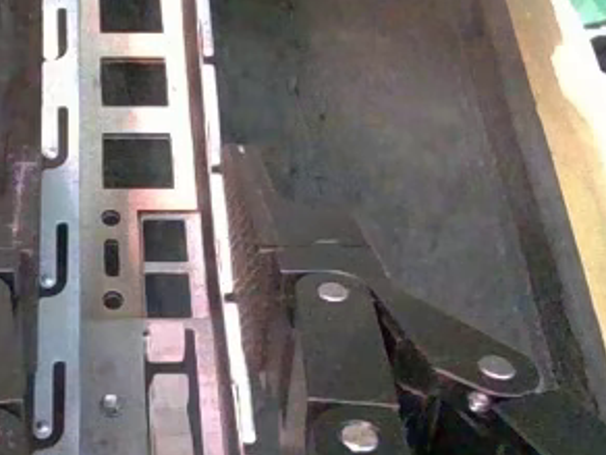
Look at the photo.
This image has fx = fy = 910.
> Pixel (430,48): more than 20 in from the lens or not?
Nope.
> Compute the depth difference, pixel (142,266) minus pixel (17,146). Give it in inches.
-0.9 in.
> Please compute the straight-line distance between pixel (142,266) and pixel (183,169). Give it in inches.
0.8 in.
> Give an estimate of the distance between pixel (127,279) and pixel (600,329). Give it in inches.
8.8 in.
